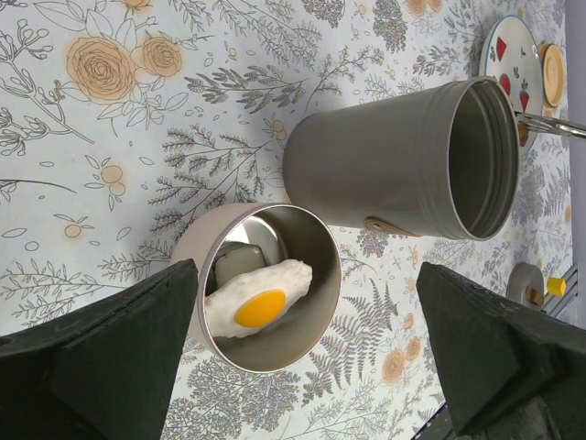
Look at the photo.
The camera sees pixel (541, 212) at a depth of 28.1 in.
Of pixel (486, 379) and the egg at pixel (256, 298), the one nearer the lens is pixel (486, 379).
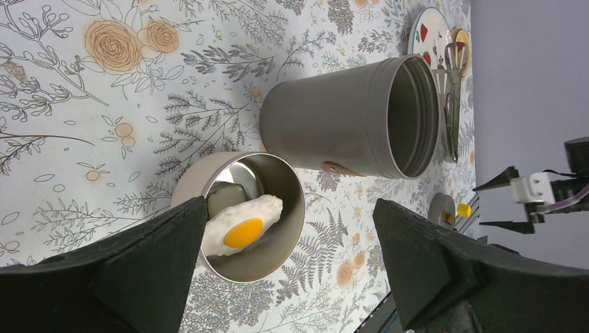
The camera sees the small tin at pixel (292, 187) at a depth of 11.8 in.
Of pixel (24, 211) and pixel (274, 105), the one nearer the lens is pixel (24, 211).
